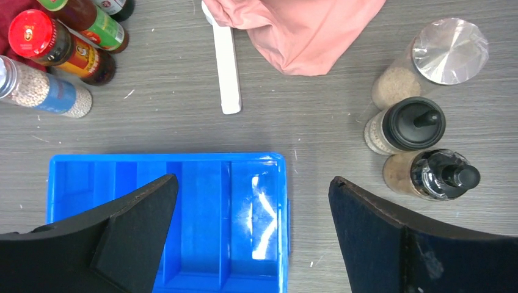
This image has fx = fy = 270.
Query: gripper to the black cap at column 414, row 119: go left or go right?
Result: right
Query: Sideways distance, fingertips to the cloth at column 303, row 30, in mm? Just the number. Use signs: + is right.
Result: +80
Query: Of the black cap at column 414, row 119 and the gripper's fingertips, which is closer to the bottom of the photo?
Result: The gripper's fingertips.
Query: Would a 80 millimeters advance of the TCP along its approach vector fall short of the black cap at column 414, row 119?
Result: Yes.
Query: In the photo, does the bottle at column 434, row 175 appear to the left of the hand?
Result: No.
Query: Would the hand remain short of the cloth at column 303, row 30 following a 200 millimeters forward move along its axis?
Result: Yes.
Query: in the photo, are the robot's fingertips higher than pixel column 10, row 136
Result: No.
